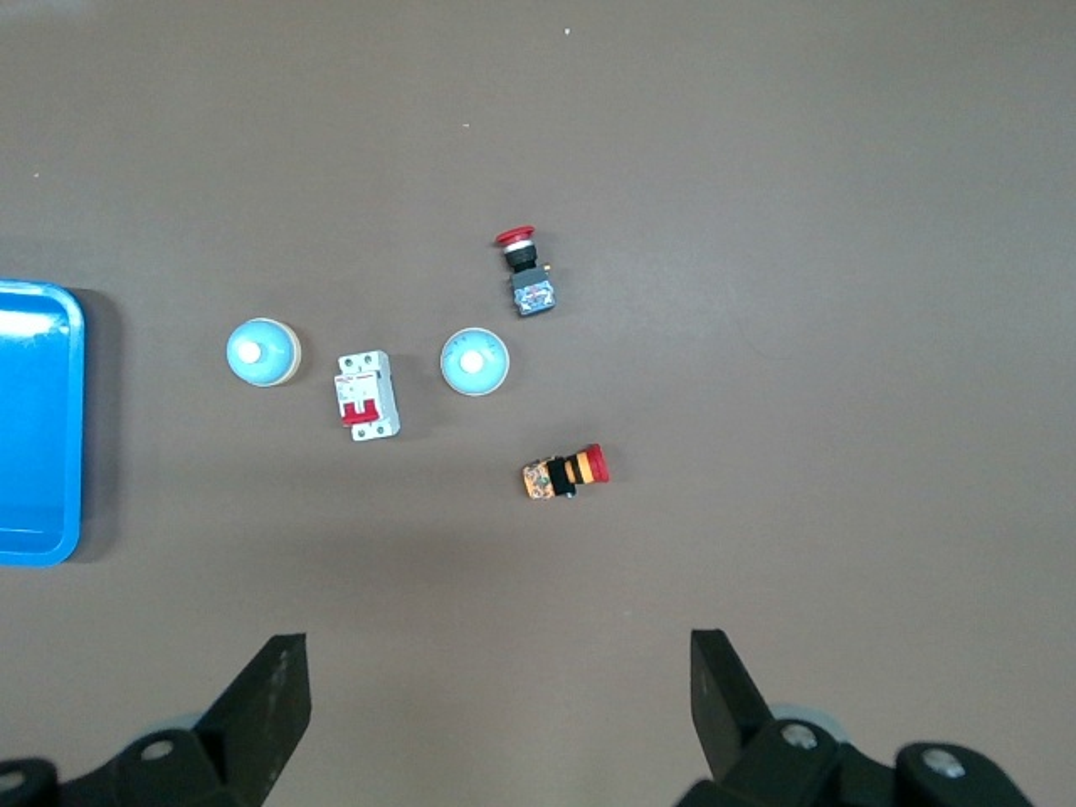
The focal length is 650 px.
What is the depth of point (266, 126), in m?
0.606
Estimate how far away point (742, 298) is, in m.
0.623
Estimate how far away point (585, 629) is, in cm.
64.5
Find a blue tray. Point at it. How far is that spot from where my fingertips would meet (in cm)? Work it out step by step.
Where the fingertips would meet: pixel (499, 643), depth ~ 16.4 cm
Blue tray: pixel (66, 422), depth ~ 61.9 cm
Forward = object depth - fingertip depth = 61.9 - 16.4 = 45.5 cm
Right of the fingertips ~ -44.6 cm
Down from the fingertips ~ -4.4 cm
Total distance = sqrt(forward**2 + right**2 + down**2) = sqrt(45.5**2 + (-44.6)**2 + (-4.4)**2) = 63.9 cm
